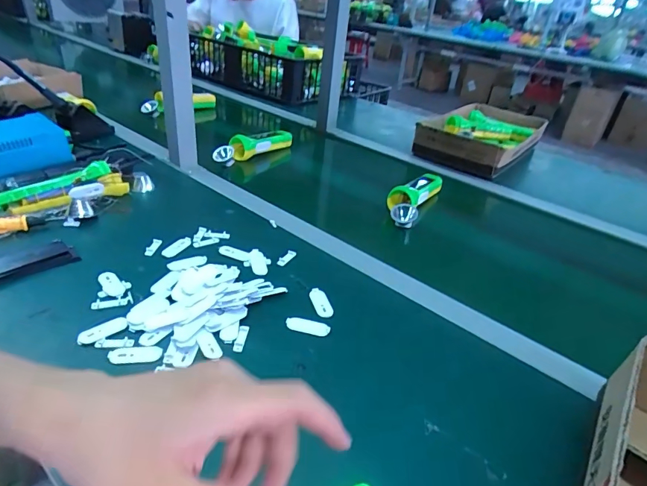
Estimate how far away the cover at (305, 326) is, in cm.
47.8
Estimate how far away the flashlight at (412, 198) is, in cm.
78.1
